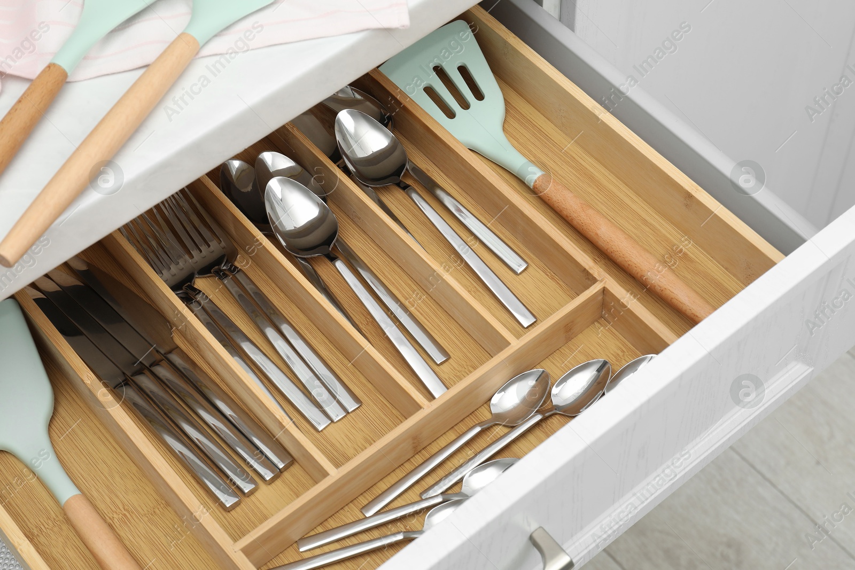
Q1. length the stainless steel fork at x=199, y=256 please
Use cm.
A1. 18.8

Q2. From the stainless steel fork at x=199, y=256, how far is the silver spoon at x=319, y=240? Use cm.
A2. 8.2

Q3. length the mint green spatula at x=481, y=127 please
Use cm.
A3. 27.9

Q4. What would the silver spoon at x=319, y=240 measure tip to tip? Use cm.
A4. 18.5

